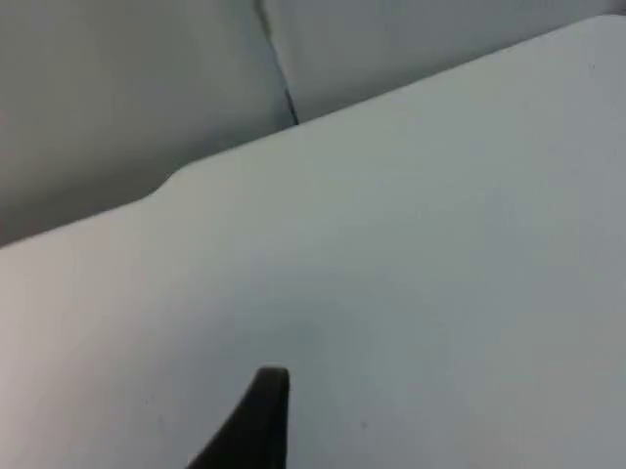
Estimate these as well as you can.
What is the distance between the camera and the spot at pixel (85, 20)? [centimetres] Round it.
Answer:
53
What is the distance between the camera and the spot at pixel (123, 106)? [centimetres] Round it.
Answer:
59
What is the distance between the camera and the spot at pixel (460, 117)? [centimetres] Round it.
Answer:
58
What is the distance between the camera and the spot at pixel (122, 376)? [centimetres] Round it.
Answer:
45
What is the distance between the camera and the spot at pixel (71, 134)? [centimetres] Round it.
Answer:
60
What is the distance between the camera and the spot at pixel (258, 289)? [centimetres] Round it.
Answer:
49
